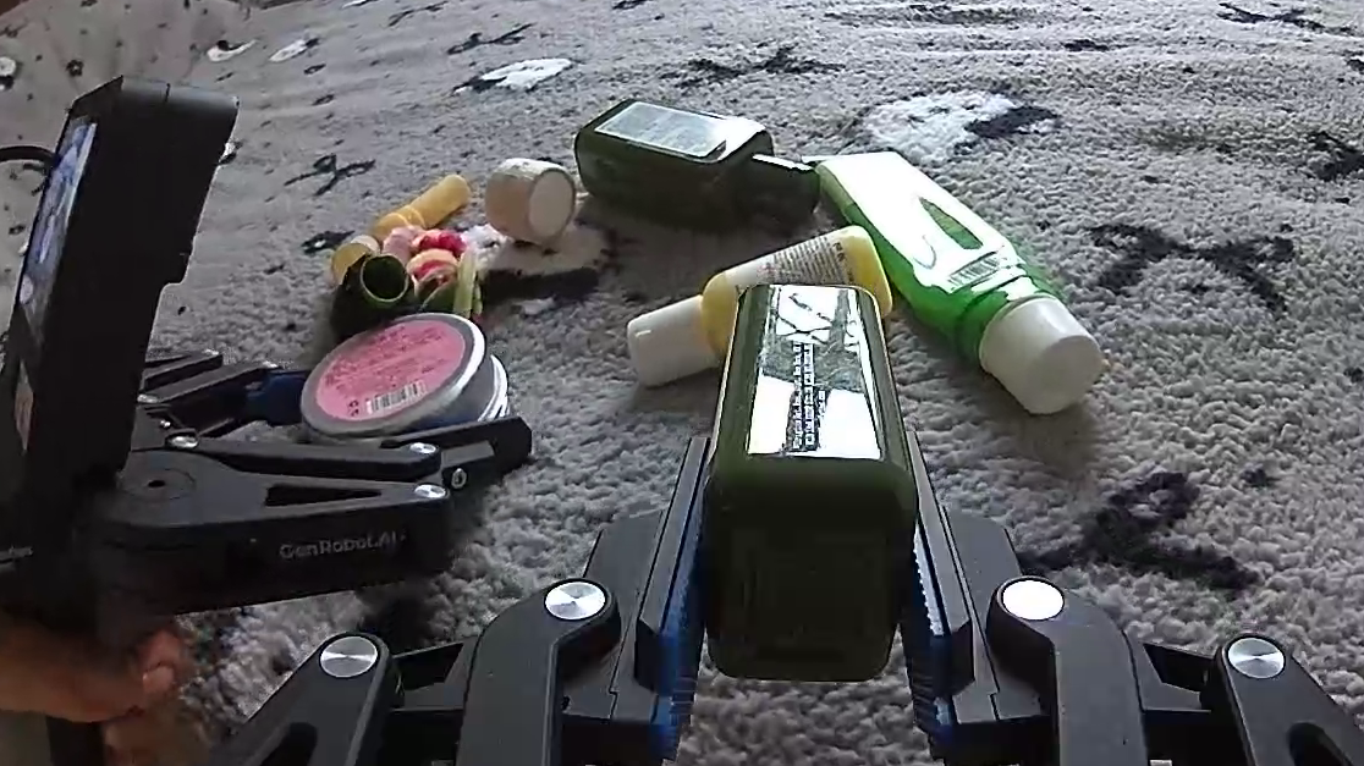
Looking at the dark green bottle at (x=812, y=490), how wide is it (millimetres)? Around 25 mm.
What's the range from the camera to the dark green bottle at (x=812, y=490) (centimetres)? Around 8.5 cm.
